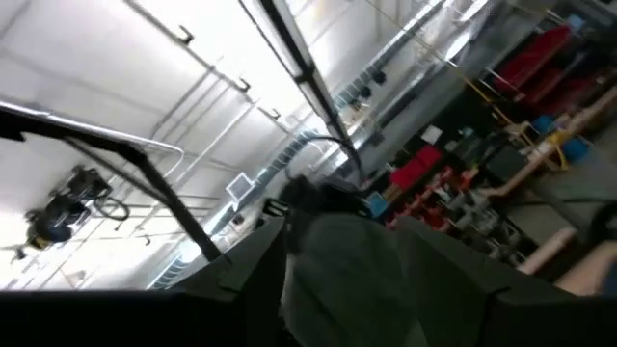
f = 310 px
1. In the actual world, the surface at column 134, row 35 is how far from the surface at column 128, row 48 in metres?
Around 0.11 m.
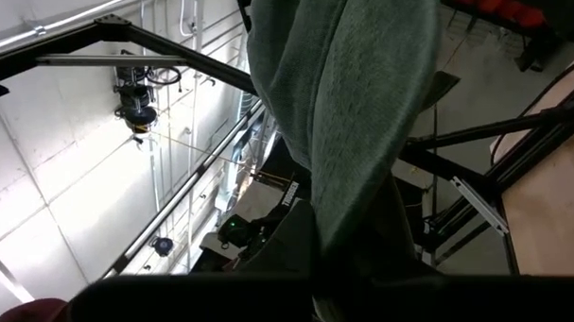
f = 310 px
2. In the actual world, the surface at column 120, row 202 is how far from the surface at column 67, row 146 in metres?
Around 1.15 m.
